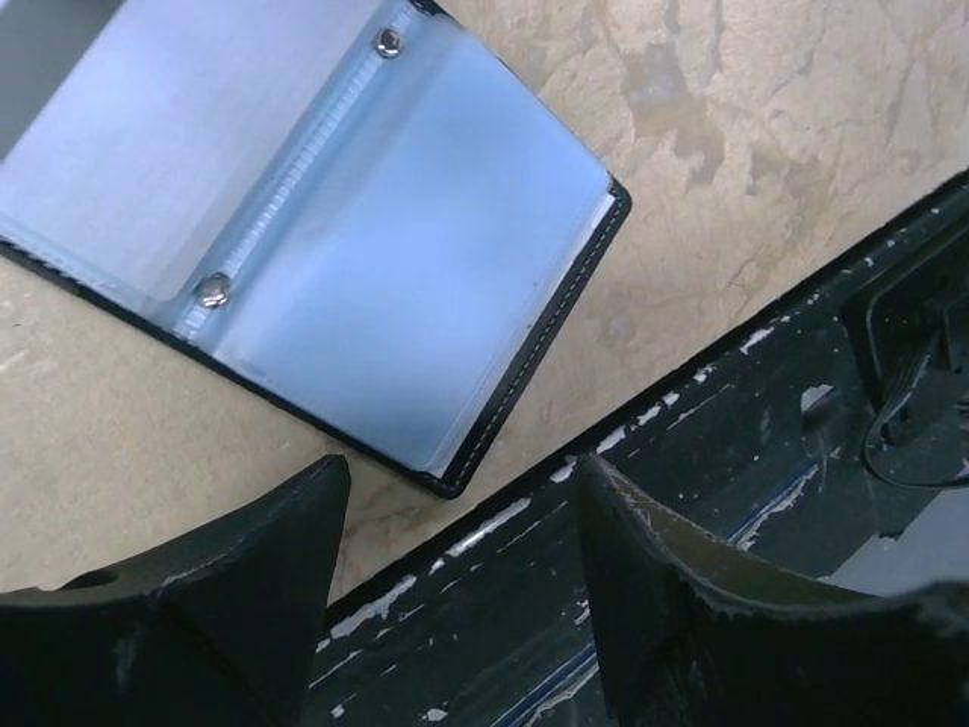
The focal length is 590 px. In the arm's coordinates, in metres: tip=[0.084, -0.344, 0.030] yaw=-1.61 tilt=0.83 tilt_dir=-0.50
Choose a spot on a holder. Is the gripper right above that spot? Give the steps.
Holder: pixel (350, 258)
Where the gripper would land: (446, 459)
Gap right in the picture ≈ -0.025 m
Gap up in the picture ≈ 0.052 m
Picture right, in the arm's axes = (cos(yaw), sin(yaw)) = (cos(-1.61), sin(-1.61)) = (-0.039, -0.999)
Picture up, in the arm's axes = (-sin(yaw), cos(yaw)) = (0.999, -0.039)
Move = gap right × picture right + gap up × picture up = -0.025 × (-0.039, -0.999) + 0.052 × (0.999, -0.039) = (0.053, 0.023) m
Goal = tip + move = (0.084, -0.344) + (0.053, 0.023) = (0.137, -0.321) m
Length of the move = √(0.053² + 0.023²) = 0.058 m
Lined up (within 0.02 m)? 0.058 ≥ 0.02, so no
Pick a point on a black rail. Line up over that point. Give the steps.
Black rail: pixel (727, 500)
Where the gripper would land: (446, 459)
Gap right in the picture ≈ 0.110 m
Gap up in the picture ≈ -0.030 m
Picture right, in the arm's axes = (cos(yaw), sin(yaw)) = (cos(-1.61), sin(-1.61)) = (-0.039, -0.999)
Picture up, in the arm's axes = (-sin(yaw), cos(yaw)) = (0.999, -0.039)
Move = gap right × picture right + gap up × picture up = 0.110 × (-0.039, -0.999) + (-0.030) × (0.999, -0.039) = (-0.034, -0.109) m
Goal = tip + move = (0.084, -0.344) + (-0.034, -0.109) = (0.050, -0.453) m
Length of the move = √((-0.034)² + (-0.109)²) = 0.114 m
Lined up to begin with (within 0.02 m)? 0.114 ≥ 0.02, so no
